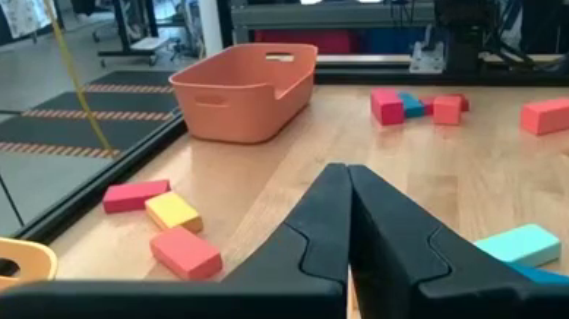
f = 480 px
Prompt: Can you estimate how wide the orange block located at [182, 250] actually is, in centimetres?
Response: 3.2

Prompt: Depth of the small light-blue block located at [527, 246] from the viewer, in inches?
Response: 13.5

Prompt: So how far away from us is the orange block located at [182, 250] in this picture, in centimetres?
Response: 36.9

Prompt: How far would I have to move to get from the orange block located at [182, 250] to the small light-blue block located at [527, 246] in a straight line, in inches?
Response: 10.2

